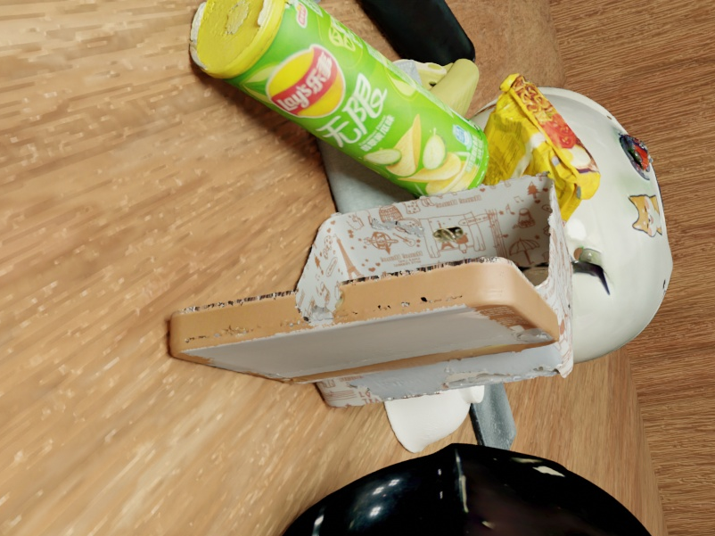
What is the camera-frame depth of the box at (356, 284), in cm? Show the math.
Edge pixels: (168, 330), (572, 271)
True size across the view ≈ 24.7 cm
Size in the image = √((572 - 168)² + (330 - 271)²) = 408 px
Focal length ≈ 820 px
Distance from the camera = focal length × true size / size in the image = 820 × 24.7 / 408 = 49.6 cm
